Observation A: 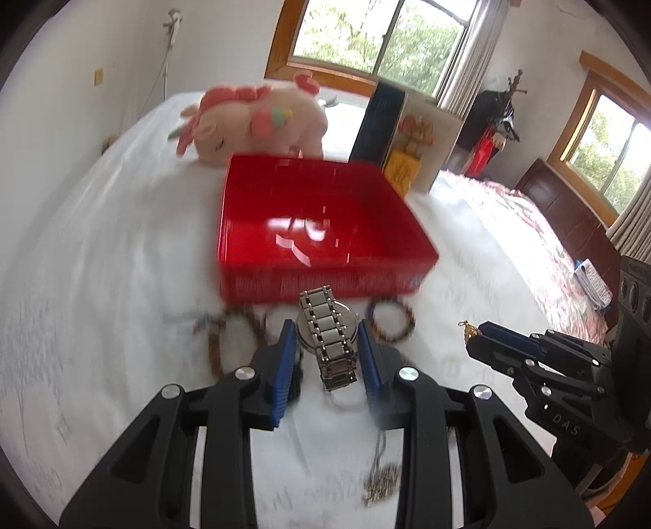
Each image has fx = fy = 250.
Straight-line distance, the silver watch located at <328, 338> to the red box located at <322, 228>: 27.1 cm.
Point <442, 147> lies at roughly 45.7 cm from the camera.
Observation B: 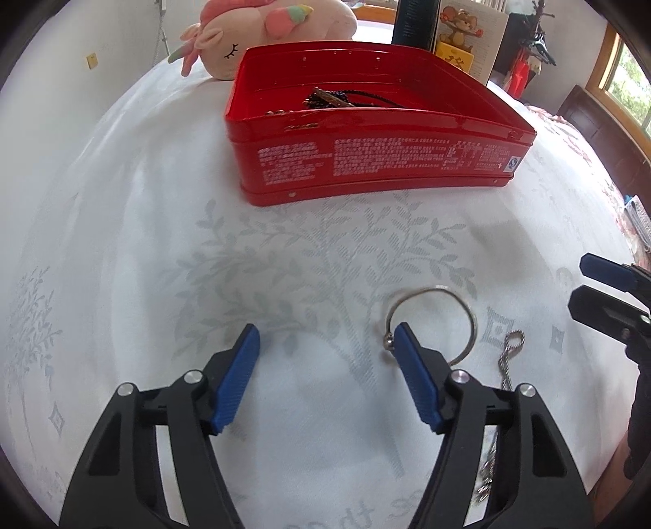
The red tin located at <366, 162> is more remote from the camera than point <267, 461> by 5.5 cm.
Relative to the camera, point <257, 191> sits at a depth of 15.1 cm.
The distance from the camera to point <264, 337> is 12.2 cm.
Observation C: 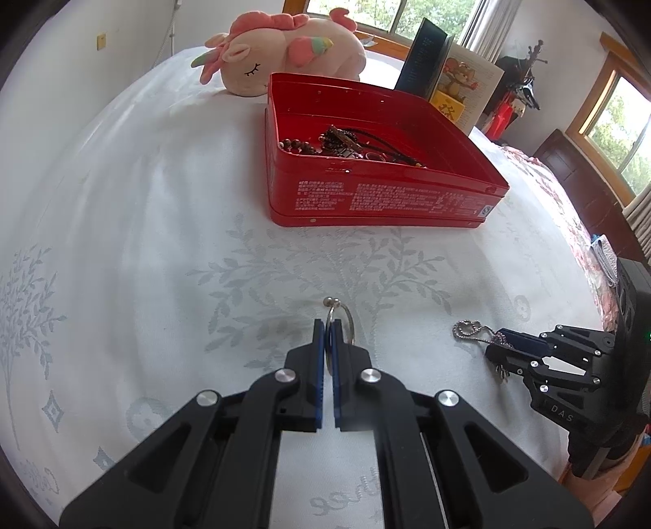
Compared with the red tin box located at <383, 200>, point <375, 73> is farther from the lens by 43.5 cm.
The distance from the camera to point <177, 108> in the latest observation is 28.6 cm.
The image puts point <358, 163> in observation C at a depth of 15.8 cm.
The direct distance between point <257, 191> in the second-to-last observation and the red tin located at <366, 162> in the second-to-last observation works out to 7.2 cm.
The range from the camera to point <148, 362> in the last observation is 11.9 cm.
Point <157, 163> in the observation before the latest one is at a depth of 19.1 cm.
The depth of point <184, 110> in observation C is 28.4 cm.
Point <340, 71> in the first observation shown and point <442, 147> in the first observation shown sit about 159.0 cm from each other.
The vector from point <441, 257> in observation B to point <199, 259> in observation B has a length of 15.3 cm.
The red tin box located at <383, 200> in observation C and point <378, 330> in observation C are 10.1 cm apart.
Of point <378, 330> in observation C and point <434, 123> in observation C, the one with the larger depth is point <434, 123> in observation C.
